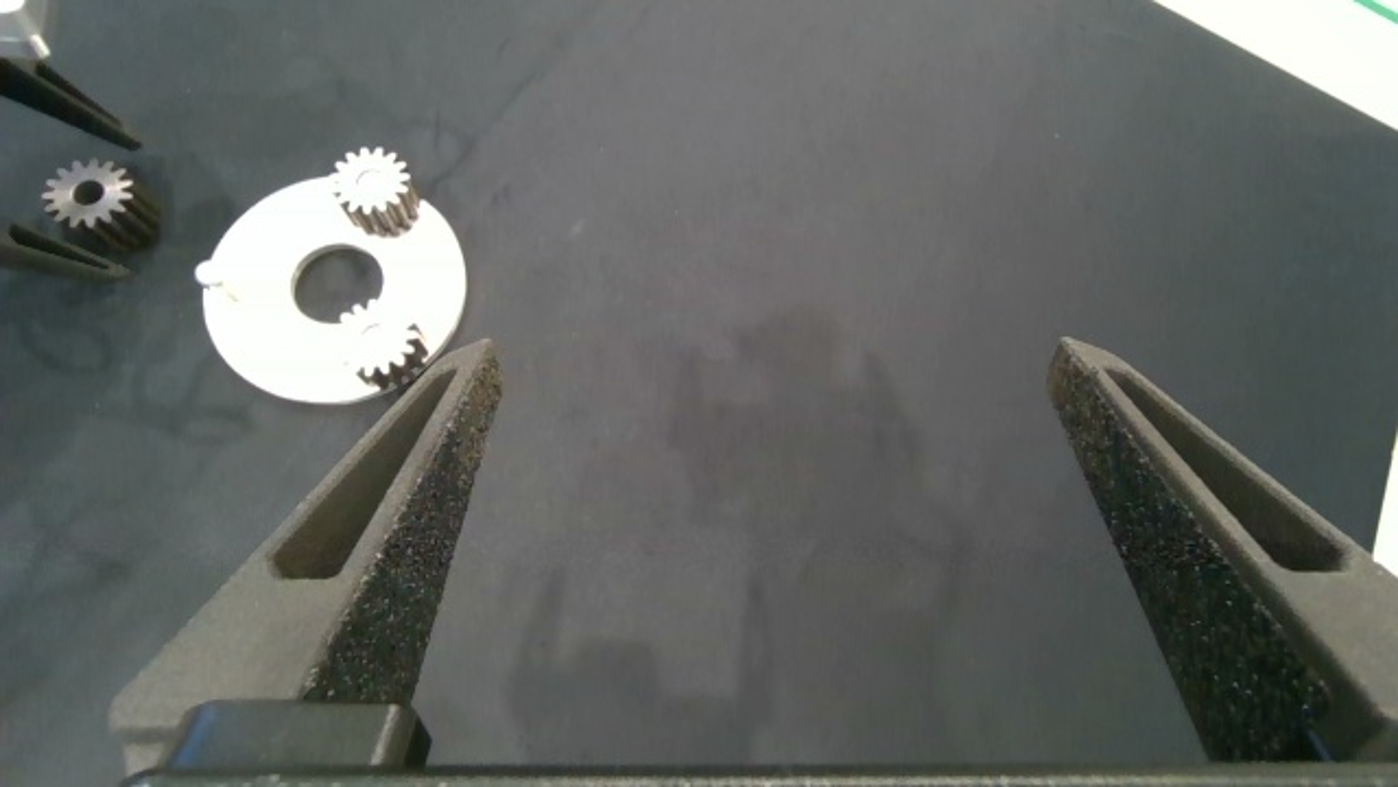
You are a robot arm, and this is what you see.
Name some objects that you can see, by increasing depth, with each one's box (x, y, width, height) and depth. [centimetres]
1. metal gear: [341, 299, 87, 90]; 36.3 cm
2. metal gear: [42, 160, 117, 91]; 37.2 cm
3. metal gear: [332, 146, 87, 90]; 38.3 cm

